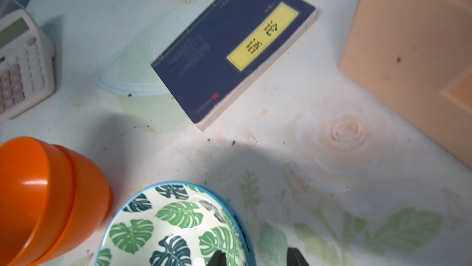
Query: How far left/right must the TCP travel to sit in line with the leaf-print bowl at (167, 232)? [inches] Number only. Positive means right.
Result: -3.1
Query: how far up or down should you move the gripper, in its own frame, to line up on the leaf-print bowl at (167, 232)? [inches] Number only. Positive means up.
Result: -1.7
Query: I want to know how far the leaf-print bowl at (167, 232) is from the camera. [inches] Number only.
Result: 6.4
